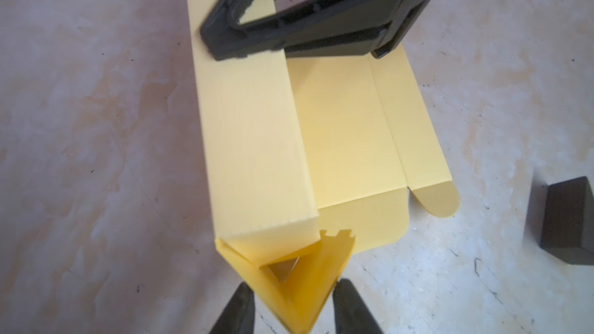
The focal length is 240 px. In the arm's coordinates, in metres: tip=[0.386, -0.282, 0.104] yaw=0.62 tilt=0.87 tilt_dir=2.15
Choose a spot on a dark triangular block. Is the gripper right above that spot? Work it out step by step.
Dark triangular block: pixel (575, 240)
Where the gripper would land: (286, 283)
Offset right in the picture ≈ 0.219 m
Offset up in the picture ≈ 0.025 m
Picture right, in the arm's axes = (cos(yaw), sin(yaw)) = (cos(0.62), sin(0.62)) = (0.814, 0.581)
Picture up, in the arm's axes = (-sin(yaw), cos(yaw)) = (-0.581, 0.814)
Move = offset right · picture right + offset up · picture up = 0.219 · (0.814, 0.581) + 0.025 · (-0.581, 0.814) = (0.164, 0.148) m
New position = tip + move = (0.386, -0.282) + (0.164, 0.148) = (0.550, -0.134) m
Distance to move = √(0.164² + 0.148²) = 0.221 m
Lined up (within 0.02 m)? 0.221 ≥ 0.02, so no
